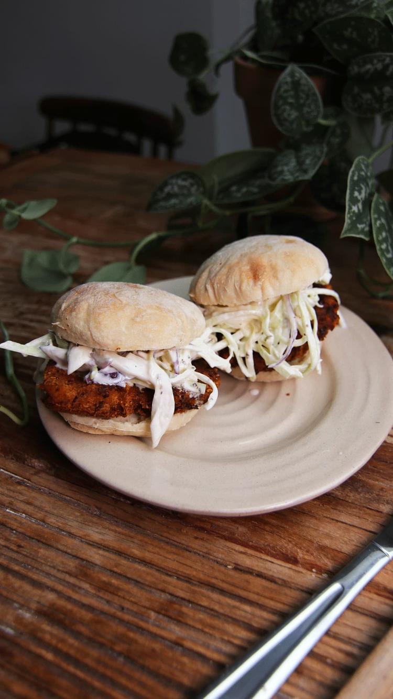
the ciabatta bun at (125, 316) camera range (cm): 60.5
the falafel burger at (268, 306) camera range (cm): 68.6
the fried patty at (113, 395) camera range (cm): 60.8
